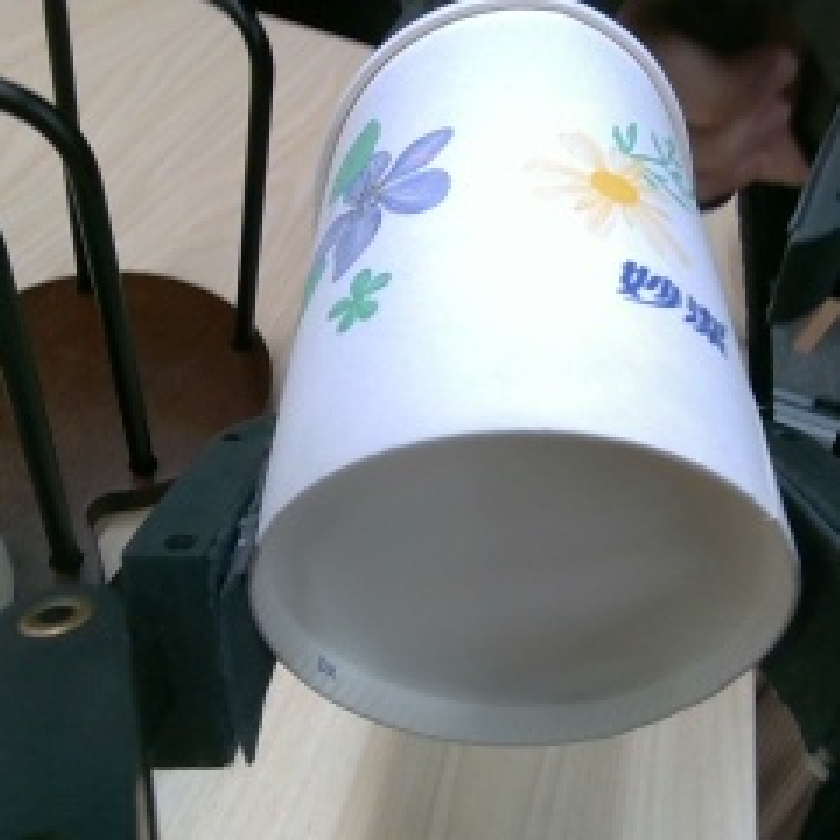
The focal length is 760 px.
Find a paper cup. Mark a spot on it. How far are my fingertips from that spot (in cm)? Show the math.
Where the fingertips would meet: at (500, 464), depth ≈ 11.2 cm
Paper cup: at (526, 572), depth ≈ 6.9 cm
Forward = object depth − fingertip depth = 6.9 − 11.2 = -4.3 cm
Right of the fingertips ≈ -0.2 cm
Down from the fingertips ≈ 0.7 cm
Distance = √(forward² + right² + down²) = √((-4.3)² + (-0.2)² + 0.7²) = 4.4 cm
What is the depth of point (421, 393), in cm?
6.0
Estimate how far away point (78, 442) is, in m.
0.235
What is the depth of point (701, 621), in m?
0.073
